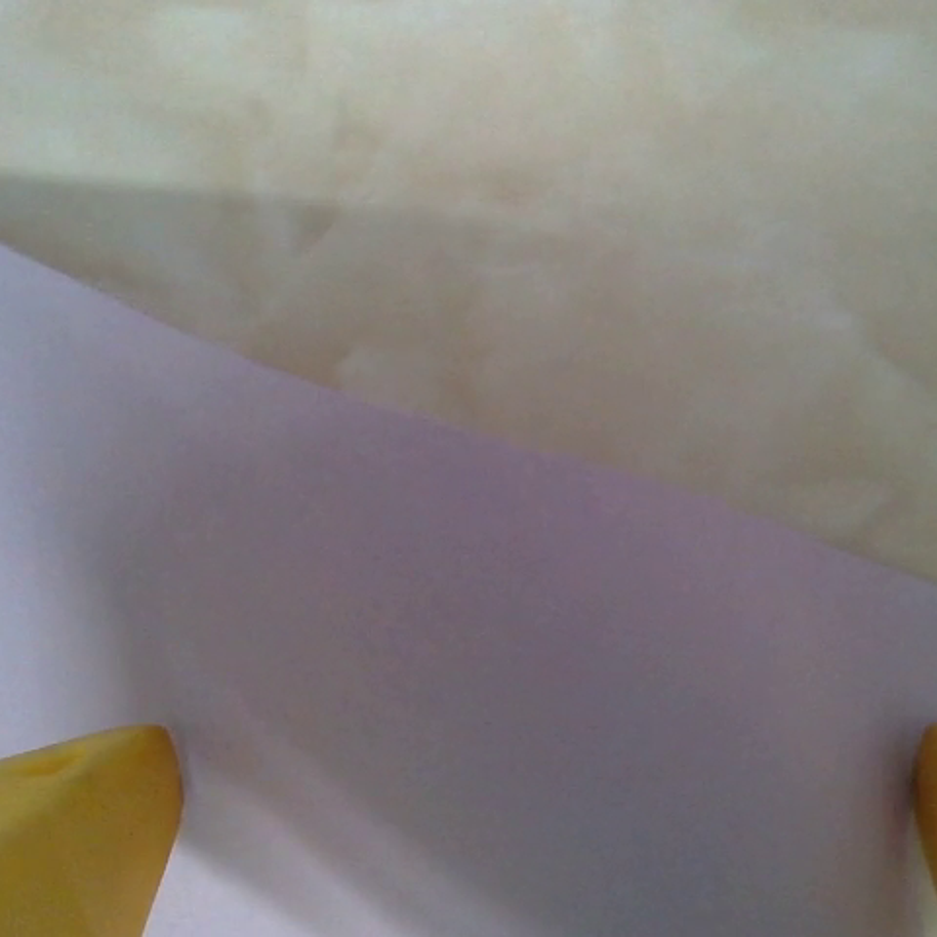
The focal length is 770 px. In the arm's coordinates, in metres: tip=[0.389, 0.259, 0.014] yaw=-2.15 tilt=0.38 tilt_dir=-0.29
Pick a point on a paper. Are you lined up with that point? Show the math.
Paper: pixel (485, 688)
Where the gripper would land: (547, 753)
Error right in the picture ≈ -0.008 m
Error up in the picture ≈ 0.008 m
Picture right, in the arm's axes = (cos(yaw), sin(yaw)) = (cos(-2.15), sin(-2.15)) = (-0.547, -0.837)
Picture up, in the arm's axes = (-sin(yaw), cos(yaw)) = (0.837, -0.547)
Move = error right · picture right + error up · picture up = -0.008 · (-0.547, -0.837) + 0.008 · (0.837, -0.547) = (0.011, 0.002) m
New position = tip + move = (0.389, 0.259) + (0.011, 0.002) = (0.400, 0.261) m
Length of the move = √(0.011² + 0.002²) = 0.011 m
Lined up (within 0.02 m)? 0.011 < 0.02, so yes
